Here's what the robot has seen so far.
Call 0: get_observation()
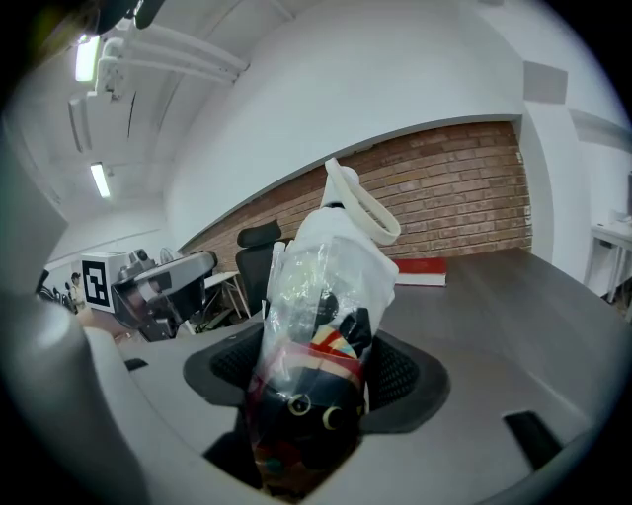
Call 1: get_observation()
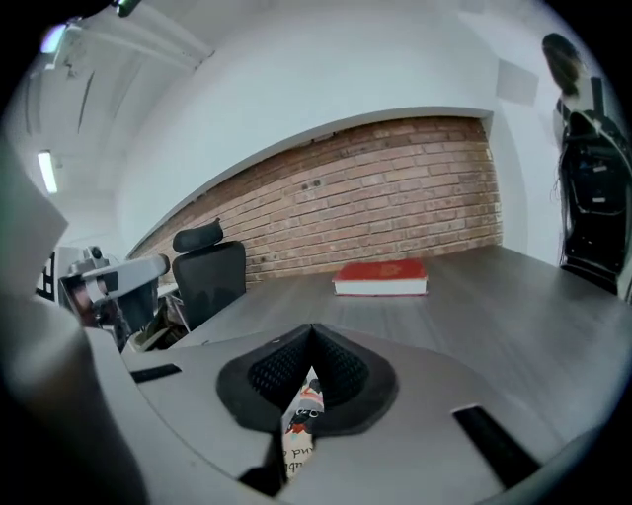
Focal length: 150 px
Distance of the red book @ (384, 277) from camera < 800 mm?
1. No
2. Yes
2
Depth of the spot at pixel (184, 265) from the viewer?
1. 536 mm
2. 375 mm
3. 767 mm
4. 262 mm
3
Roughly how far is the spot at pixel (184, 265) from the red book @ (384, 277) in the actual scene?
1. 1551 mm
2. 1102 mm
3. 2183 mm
2
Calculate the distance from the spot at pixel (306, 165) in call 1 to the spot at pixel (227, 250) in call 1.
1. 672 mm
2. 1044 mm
1
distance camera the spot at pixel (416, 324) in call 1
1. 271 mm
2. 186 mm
1
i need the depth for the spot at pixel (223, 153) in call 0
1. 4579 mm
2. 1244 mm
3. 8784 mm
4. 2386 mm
2
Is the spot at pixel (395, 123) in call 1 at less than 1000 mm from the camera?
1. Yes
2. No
1
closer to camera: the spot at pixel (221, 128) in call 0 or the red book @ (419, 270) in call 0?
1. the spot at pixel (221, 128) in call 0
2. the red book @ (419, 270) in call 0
2
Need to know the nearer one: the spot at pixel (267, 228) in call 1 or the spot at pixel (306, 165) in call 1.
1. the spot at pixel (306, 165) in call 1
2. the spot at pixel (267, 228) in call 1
1
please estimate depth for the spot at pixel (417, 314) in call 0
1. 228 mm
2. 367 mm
2
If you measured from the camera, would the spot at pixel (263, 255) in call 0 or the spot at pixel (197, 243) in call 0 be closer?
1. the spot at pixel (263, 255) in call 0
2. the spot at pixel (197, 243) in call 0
1
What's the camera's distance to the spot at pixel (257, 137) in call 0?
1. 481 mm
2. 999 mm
2
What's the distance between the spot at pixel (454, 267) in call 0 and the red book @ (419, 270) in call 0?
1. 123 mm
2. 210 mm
2
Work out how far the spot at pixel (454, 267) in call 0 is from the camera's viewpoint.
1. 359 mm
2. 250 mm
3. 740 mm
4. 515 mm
4
